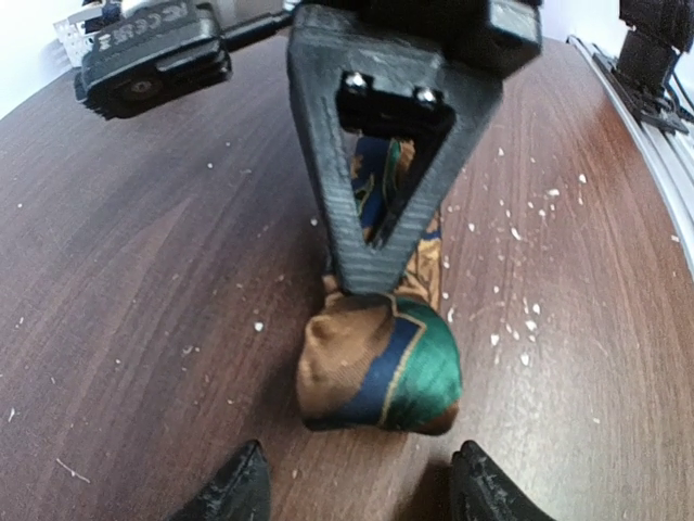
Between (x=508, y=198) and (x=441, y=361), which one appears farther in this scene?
(x=508, y=198)

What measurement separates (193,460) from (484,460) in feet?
0.278

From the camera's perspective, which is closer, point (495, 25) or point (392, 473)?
point (495, 25)

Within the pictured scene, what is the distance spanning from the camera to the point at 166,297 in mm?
133

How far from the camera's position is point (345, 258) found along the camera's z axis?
4.18 inches

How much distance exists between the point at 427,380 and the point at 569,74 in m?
0.393

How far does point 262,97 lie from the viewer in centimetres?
24.0

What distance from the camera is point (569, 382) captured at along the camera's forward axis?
111mm

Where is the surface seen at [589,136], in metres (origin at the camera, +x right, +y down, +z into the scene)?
(0.173, -0.100, 0.220)

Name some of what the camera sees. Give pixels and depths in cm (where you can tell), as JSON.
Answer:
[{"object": "tie", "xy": [380, 364]}, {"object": "table", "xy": [142, 304], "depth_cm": 13.1}]

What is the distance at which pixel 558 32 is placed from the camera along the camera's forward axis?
1.479 feet

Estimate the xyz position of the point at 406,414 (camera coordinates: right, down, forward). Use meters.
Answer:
(0.011, 0.032, 0.077)

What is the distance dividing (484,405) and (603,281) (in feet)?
0.281

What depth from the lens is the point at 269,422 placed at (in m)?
0.105

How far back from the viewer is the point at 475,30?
0.080 meters

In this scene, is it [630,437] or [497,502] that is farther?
[630,437]

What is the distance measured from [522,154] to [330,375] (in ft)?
0.600

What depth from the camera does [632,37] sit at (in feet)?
0.841
